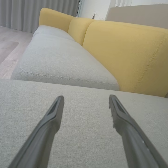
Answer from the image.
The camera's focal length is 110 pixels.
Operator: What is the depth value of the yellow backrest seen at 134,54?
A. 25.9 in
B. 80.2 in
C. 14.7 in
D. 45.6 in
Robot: A. 25.9 in
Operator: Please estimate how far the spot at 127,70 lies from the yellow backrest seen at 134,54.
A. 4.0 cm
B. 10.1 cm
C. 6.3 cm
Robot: B. 10.1 cm
